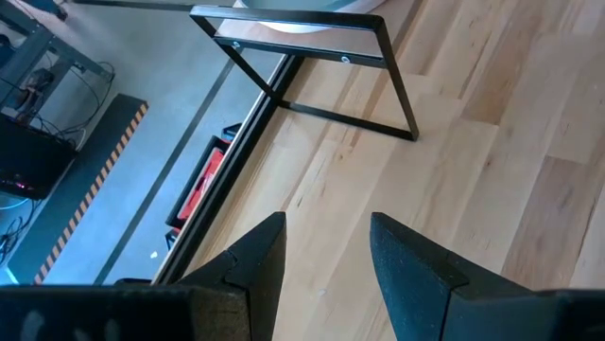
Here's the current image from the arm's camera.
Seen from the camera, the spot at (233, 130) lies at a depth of 1.130 m.
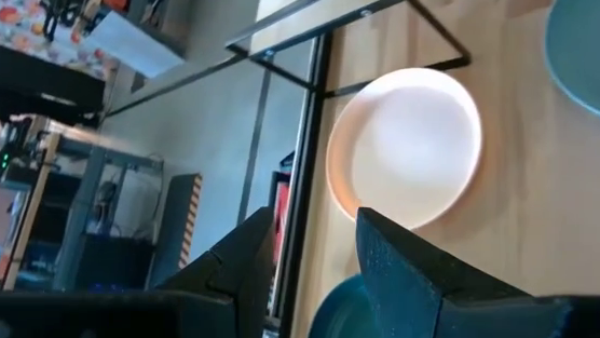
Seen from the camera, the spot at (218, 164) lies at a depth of 2.396 m.
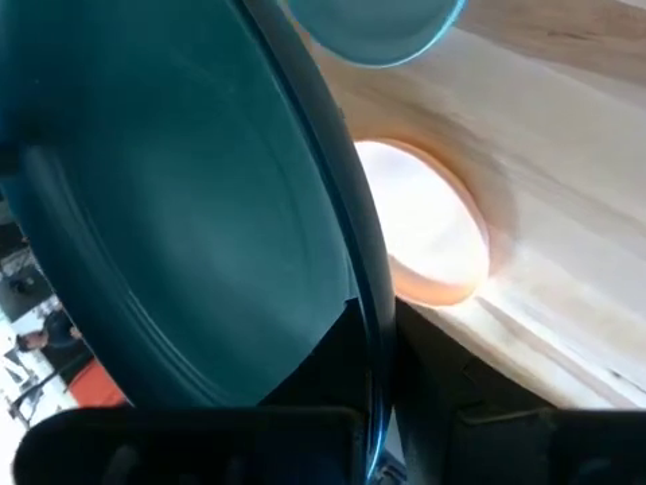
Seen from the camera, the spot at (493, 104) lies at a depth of 0.291 m.
